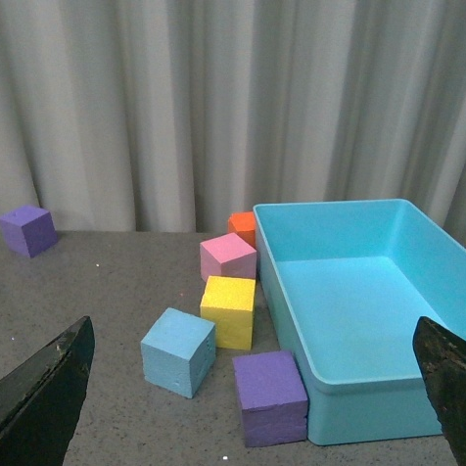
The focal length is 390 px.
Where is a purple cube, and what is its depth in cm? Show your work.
Position in the image: (268, 384)
Edges: (265, 353), (279, 443)
Size in the image = √((279 − 265)² + (443 − 353)²) = 91 px
Actual size ≈ 8.2 cm
Distance = focal length × actual size / size in the image = 390 × 8.2 / 91 = 35.1 cm
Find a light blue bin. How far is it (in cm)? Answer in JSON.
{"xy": [351, 271], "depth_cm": 60.1}
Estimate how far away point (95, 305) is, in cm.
54.3
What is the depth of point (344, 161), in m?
0.695
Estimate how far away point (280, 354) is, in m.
0.381
